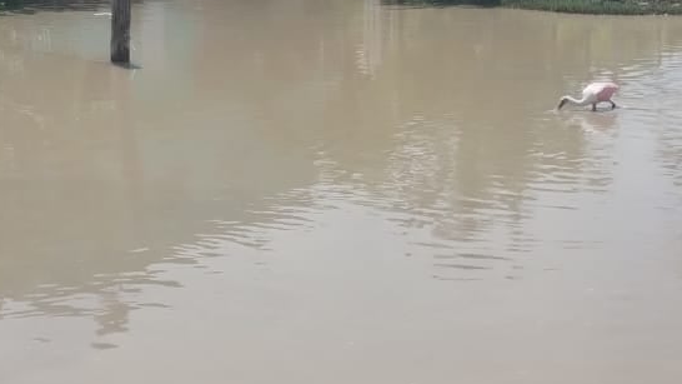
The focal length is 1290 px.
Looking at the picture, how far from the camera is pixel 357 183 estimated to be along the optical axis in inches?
334

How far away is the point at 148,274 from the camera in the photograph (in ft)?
21.4

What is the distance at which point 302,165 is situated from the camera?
29.5ft

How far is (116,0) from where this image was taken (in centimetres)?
1378

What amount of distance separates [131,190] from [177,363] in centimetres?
305

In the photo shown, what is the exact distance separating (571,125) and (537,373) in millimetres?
5411

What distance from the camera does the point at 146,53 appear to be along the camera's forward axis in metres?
15.0

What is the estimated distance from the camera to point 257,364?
5329 mm

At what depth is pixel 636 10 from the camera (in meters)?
18.8

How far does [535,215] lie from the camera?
7.62 metres

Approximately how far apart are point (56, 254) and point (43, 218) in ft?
2.50

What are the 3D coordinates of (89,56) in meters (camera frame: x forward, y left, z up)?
(14.53, 2.85, 1.53)

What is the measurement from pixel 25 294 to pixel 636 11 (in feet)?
46.4

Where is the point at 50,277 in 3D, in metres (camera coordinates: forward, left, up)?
(6.48, 1.44, -0.42)

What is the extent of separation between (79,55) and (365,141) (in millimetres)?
5861

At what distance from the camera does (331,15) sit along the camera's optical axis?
64.4 ft

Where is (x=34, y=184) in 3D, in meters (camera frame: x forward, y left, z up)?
(8.41, 1.99, 0.05)
